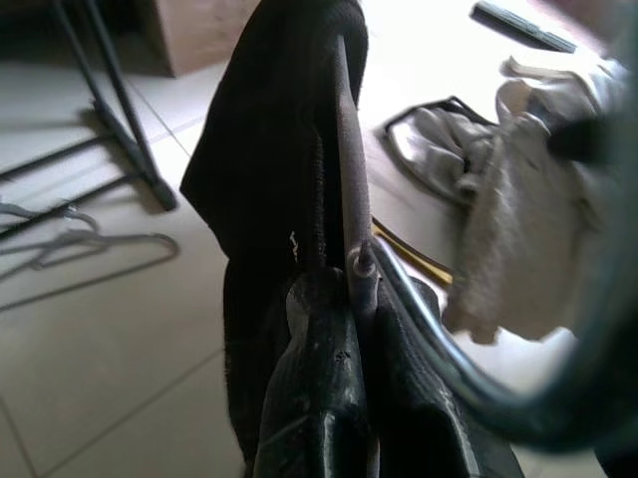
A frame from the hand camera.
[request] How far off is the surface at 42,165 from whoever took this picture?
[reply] Around 87.7 cm.
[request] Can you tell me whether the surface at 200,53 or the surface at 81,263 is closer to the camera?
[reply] The surface at 81,263 is nearer.
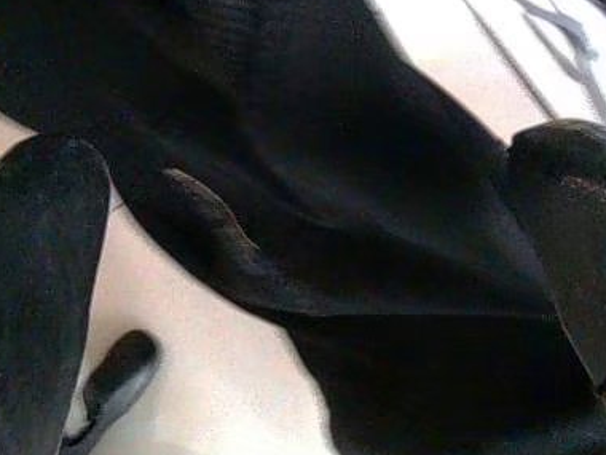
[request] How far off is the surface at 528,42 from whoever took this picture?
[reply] Around 88.7 cm.
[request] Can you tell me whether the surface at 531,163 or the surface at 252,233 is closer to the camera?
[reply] The surface at 531,163 is nearer.
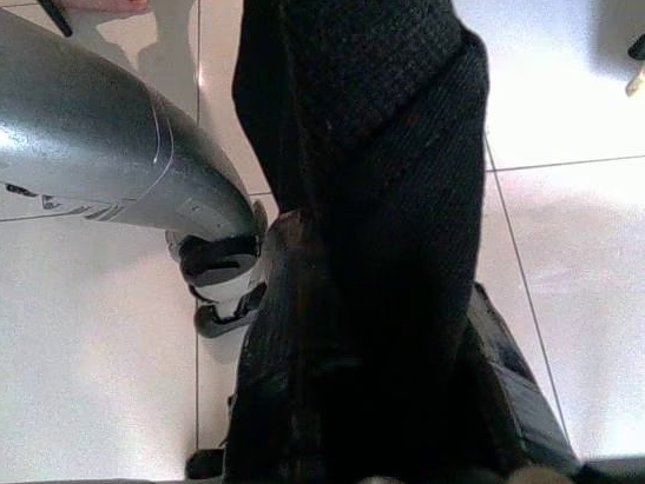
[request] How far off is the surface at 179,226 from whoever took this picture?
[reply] Around 36.2 cm.
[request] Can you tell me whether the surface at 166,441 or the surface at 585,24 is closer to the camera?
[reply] The surface at 166,441 is nearer.
